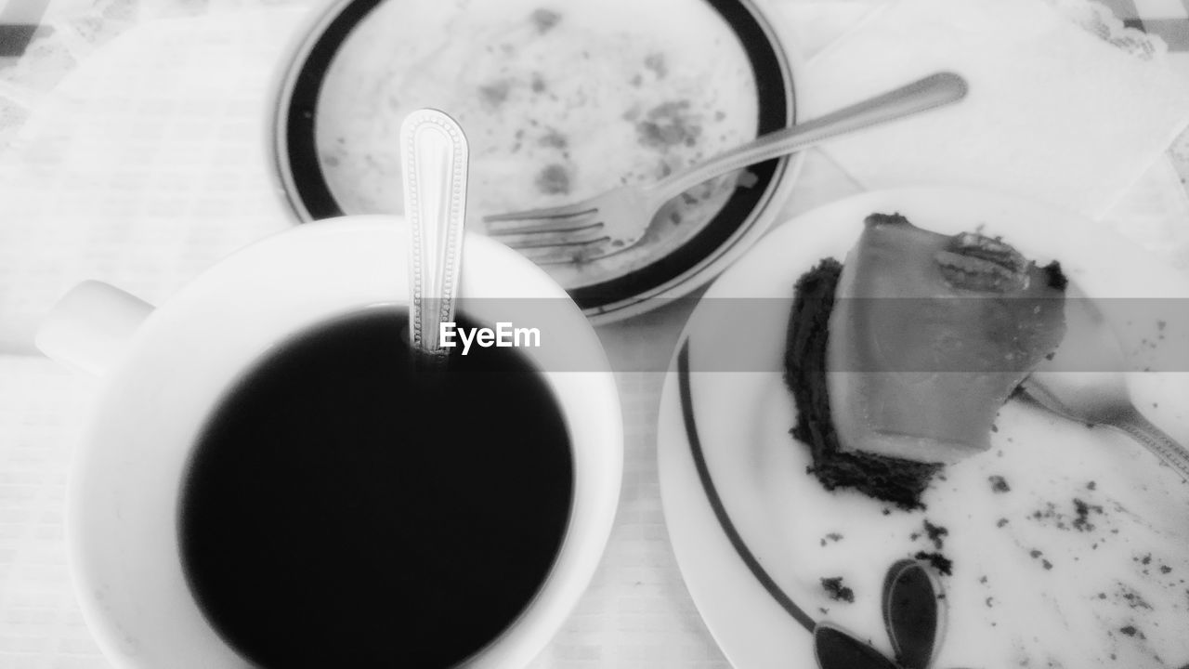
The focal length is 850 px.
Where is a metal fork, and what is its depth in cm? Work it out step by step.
Pixel: (644, 202)
Edges: (515, 248), (964, 80)
Span in pixels = √((964 − 515)² + (248 − 80)²) = 479 px
Actual span ≈ 12.0 cm
Distance = focal length × actual span ÷ span in pixels = 850 × 12.0 ÷ 479 = 21.3 cm
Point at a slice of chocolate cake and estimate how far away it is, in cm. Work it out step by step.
Pixel: (913, 352)
Edges: (811, 471), (1011, 248)
Span in pixels = √((1011 − 811)² + (471 − 248)²) = 300 px
Actual span ≈ 6.9 cm
Distance = focal length × actual span ÷ span in pixels = 850 × 6.9 ÷ 300 = 19.6 cm
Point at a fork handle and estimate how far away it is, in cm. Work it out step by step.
Pixel: (818, 131)
Edges: (649, 190), (963, 79)
Span in pixels = √((963 − 649)² + (190 − 79)²) = 333 px
Actual span ≈ 8.3 cm
Distance = focal length × actual span ÷ span in pixels = 850 × 8.3 ÷ 333 = 21.2 cm
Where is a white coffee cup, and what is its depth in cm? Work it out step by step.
Pixel: (209, 363)
Edges: (76, 453), (604, 363)
Span in pixels = √((604 − 76)² + (453 − 363)²) = 536 px
Actual span ≈ 9.3 cm
Distance = focal length × actual span ÷ span in pixels = 850 × 9.3 ÷ 536 = 14.7 cm
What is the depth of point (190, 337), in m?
0.151
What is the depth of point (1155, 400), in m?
0.206
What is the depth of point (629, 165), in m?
0.232
